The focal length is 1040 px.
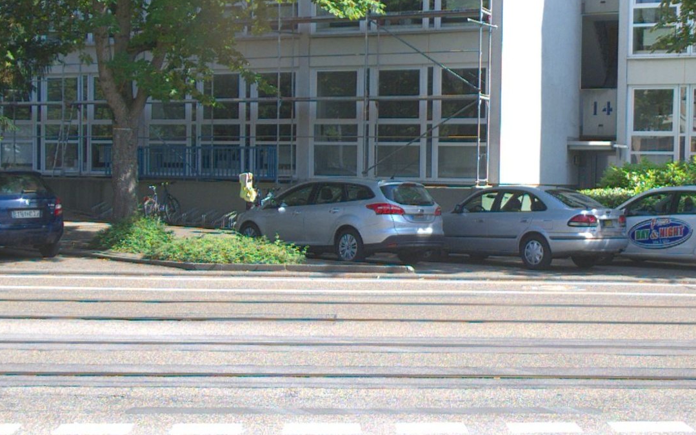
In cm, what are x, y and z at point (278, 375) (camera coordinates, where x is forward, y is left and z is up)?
(819, 53, -117)

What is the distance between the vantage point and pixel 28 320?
1106 cm

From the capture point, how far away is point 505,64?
26.2 metres

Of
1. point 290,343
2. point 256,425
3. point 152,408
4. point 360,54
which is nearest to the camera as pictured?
point 256,425

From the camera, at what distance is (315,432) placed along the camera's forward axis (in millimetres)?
6642

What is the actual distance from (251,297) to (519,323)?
148 inches

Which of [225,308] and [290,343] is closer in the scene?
[290,343]

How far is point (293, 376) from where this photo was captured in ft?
26.6

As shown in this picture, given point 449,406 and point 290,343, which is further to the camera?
point 290,343

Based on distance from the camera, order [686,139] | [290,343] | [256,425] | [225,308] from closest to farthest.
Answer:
[256,425] → [290,343] → [225,308] → [686,139]

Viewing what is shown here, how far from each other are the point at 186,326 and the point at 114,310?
4.93ft

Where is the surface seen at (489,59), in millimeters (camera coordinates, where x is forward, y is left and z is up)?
(26079, -3554, 3801)

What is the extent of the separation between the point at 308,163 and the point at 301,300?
1591 centimetres

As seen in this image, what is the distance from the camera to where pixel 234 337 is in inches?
385

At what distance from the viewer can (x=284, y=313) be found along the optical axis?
1169 cm

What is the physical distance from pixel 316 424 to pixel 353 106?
2454 cm

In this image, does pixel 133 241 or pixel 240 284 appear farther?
pixel 133 241

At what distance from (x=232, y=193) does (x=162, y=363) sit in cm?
1922

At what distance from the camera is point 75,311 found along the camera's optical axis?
11716 mm

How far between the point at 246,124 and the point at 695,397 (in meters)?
23.0

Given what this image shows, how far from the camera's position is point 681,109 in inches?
1414

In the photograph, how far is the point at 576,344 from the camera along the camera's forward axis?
9668 mm

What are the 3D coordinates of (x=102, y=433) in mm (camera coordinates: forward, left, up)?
(6552, 1507, -1268)
